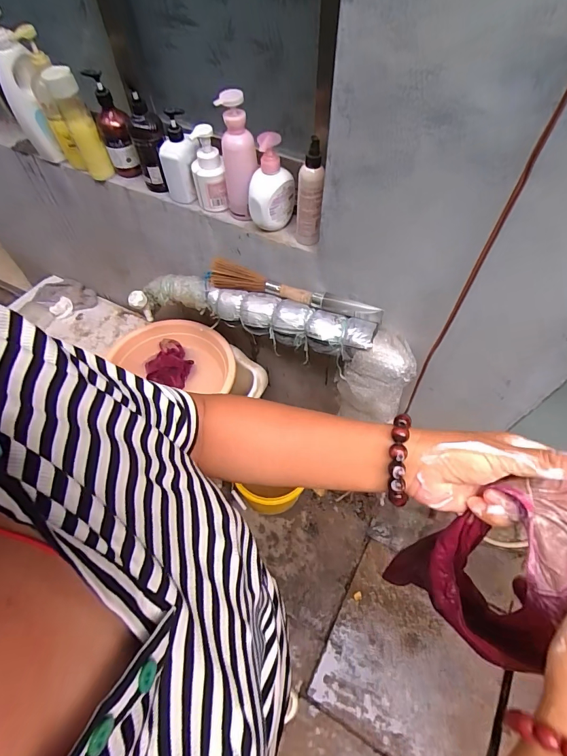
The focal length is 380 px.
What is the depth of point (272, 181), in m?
0.702
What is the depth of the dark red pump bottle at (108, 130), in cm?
82.5
